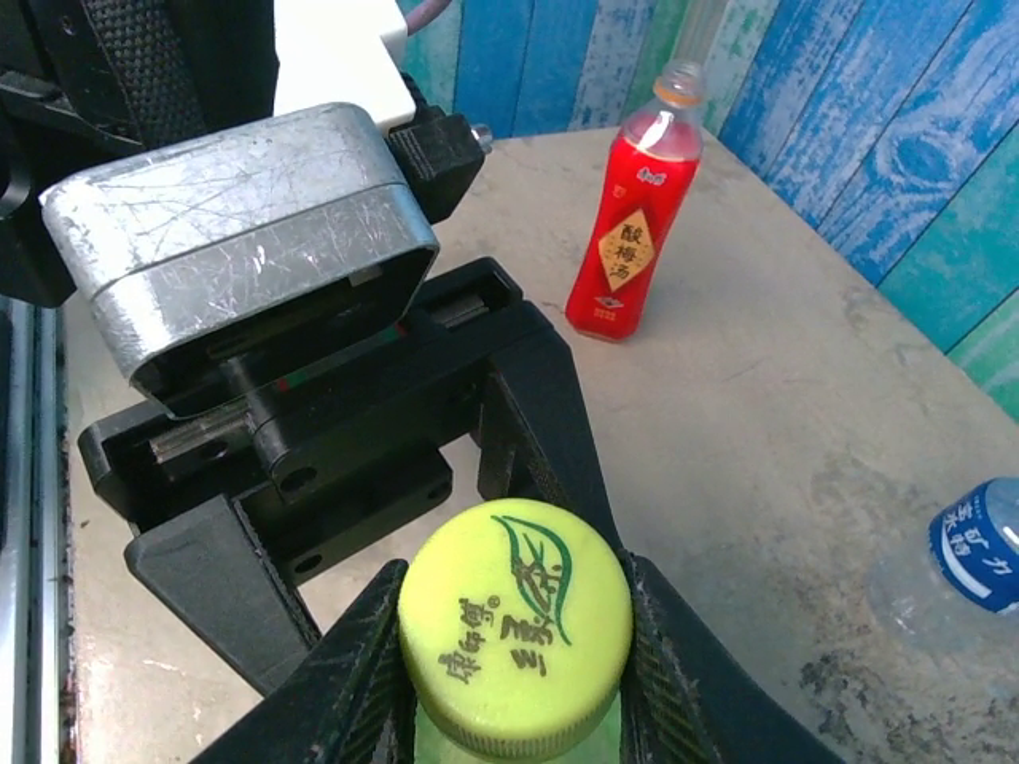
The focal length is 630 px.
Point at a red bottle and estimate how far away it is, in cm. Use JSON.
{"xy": [656, 147], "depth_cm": 39.3}
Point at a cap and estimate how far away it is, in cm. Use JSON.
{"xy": [515, 611], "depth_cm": 7.7}
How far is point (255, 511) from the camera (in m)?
0.137
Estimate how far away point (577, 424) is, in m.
0.140
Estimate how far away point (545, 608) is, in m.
0.078
